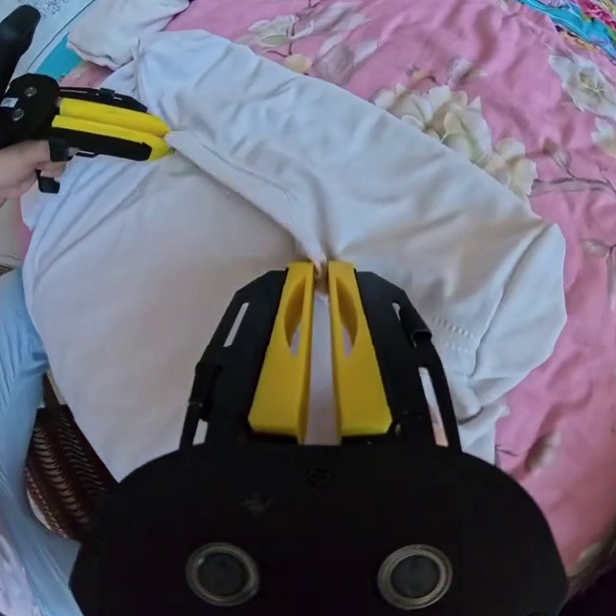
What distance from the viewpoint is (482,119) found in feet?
0.617

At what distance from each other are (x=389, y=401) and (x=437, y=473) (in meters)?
0.023

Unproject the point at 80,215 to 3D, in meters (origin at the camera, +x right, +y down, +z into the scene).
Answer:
(-0.296, -0.104, 0.263)

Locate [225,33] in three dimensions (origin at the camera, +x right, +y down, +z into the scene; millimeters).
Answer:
(-138, -411, 262)

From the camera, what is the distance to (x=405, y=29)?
0.204 metres

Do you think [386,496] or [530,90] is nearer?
[386,496]

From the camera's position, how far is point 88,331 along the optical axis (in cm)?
25.7

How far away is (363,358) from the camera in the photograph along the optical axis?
77 millimetres

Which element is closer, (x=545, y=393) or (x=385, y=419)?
(x=385, y=419)

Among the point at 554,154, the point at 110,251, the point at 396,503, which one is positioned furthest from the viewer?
the point at 110,251

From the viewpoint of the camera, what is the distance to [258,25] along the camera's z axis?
25.4 cm

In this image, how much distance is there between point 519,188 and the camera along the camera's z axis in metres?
0.180

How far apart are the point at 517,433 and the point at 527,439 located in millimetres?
13

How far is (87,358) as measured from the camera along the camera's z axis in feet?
0.838

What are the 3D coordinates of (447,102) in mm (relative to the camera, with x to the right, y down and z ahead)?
(141, -203, 197)

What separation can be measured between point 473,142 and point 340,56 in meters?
0.191

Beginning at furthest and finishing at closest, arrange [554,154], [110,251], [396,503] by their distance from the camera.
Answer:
[110,251] → [554,154] → [396,503]

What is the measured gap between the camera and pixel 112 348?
252 mm

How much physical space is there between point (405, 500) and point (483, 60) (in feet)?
1.278

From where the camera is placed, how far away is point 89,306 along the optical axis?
259 millimetres

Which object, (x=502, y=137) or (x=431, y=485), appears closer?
(x=431, y=485)

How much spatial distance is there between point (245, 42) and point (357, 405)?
45.0cm

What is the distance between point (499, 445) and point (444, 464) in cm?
19.5
